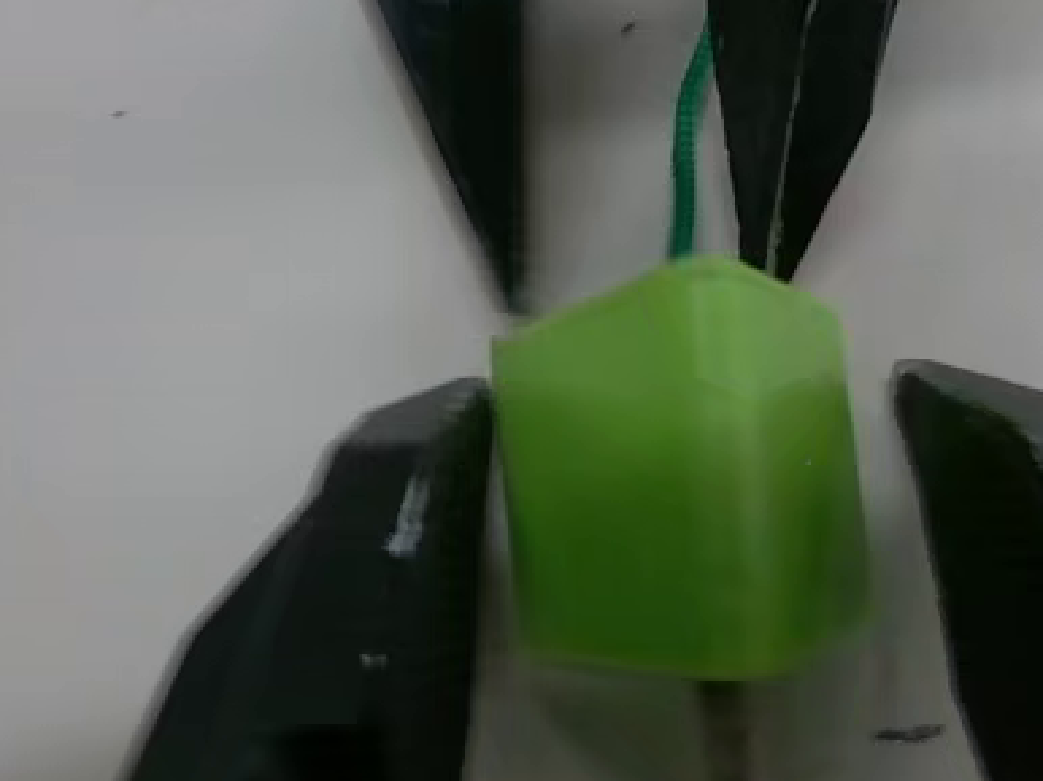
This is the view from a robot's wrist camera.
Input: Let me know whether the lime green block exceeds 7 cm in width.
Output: No.
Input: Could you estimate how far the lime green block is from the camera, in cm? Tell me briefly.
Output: About 8.0 cm.
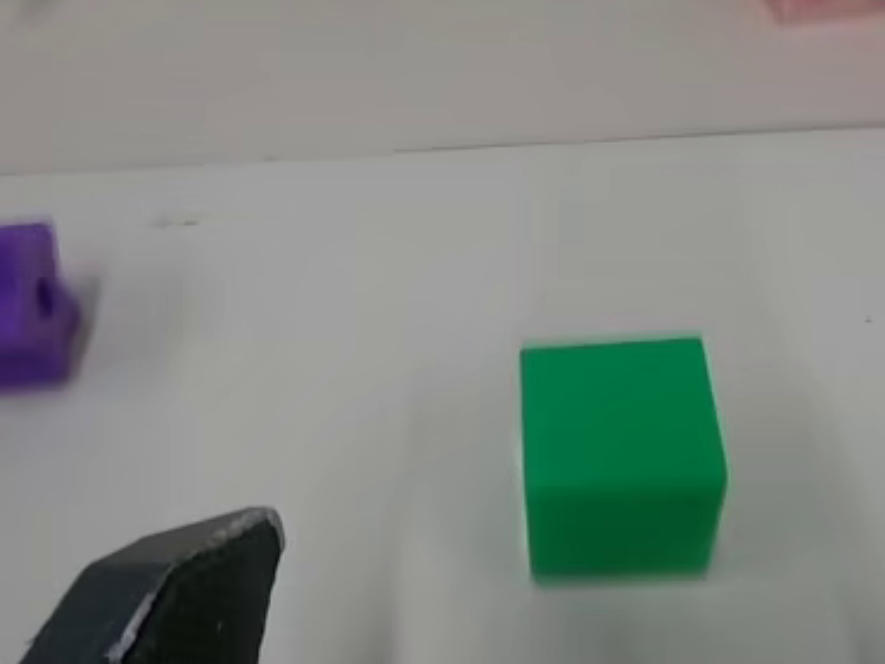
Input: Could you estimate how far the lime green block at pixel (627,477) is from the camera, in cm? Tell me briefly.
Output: About 12.9 cm.
